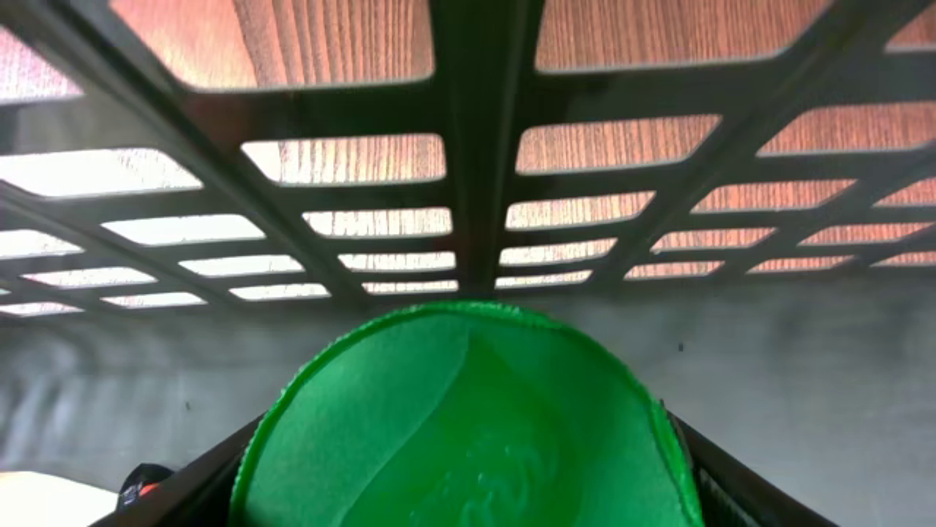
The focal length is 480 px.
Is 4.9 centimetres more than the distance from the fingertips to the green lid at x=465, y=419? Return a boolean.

True

